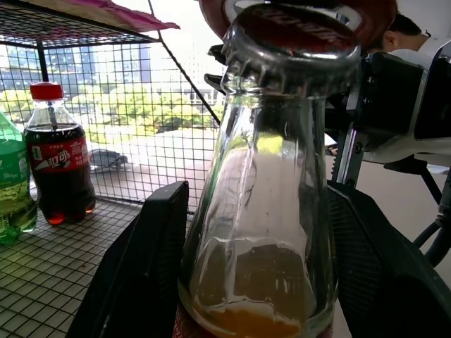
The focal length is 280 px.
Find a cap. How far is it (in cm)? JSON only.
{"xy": [43, 91], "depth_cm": 28.5}
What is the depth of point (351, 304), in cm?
7.0
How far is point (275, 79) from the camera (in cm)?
6.4
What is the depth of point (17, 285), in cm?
22.7
